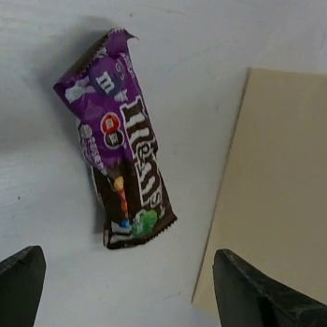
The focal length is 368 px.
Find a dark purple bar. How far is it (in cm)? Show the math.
Location: (123, 168)
Edge pixels: (81, 146), (152, 130)
Size in pixels = sqrt((152 - 81)^2 + (146 - 130)^2) = 73 px
Physical size ≈ 4.2 cm
Distance from the camera = focal length * physical size / size in pixels = 368 * 4.2 / 73 = 21.2 cm
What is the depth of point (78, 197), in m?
0.22
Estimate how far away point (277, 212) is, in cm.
26.7
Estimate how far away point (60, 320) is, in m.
0.25
